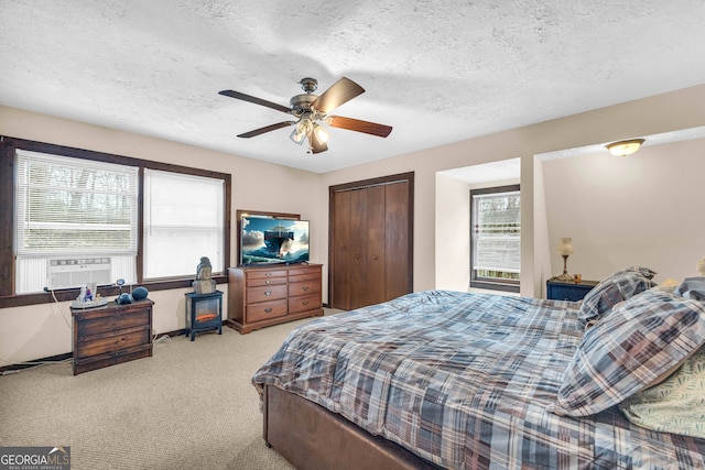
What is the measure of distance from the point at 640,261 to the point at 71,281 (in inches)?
239

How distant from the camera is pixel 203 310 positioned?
12.8ft

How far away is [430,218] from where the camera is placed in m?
4.18

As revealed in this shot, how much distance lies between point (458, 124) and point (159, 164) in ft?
12.0

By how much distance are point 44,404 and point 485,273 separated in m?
5.18

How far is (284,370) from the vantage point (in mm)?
1696

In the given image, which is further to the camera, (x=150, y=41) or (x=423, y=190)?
(x=423, y=190)

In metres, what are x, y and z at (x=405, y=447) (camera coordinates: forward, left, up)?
(1.20, -0.21, -0.84)

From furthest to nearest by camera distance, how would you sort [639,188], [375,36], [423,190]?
[423,190] → [639,188] → [375,36]

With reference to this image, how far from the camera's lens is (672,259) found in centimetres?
303

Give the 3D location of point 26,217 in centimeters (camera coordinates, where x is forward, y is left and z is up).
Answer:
(301, 323, 18)

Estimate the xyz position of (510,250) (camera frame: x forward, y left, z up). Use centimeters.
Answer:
(453, -236, -23)

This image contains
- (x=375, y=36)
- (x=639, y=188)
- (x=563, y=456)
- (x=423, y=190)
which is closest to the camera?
(x=563, y=456)

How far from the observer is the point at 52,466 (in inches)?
68.7

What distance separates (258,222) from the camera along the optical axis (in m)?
4.56

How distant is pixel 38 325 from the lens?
3.06m

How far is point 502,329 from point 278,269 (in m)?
3.30

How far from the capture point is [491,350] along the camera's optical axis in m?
1.45

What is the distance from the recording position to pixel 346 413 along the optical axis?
1.39m

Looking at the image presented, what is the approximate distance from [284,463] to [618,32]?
10.5ft

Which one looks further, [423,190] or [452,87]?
[423,190]

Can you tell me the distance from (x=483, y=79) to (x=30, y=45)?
10.3ft

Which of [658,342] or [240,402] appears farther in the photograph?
[240,402]
